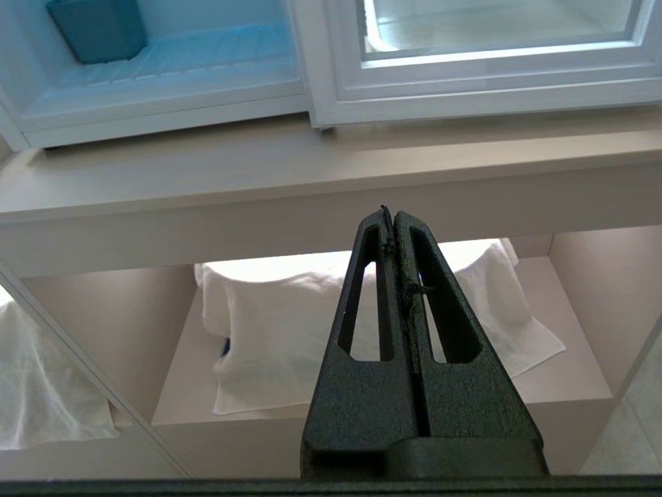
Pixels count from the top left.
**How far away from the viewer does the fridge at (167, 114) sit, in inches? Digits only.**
20.6

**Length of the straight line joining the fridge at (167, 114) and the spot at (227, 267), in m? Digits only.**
0.283

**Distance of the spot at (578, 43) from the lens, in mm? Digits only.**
439

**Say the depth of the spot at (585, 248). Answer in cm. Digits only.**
80.3

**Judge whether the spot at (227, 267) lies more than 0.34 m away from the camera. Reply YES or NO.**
YES

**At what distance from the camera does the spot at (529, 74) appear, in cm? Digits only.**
42.7

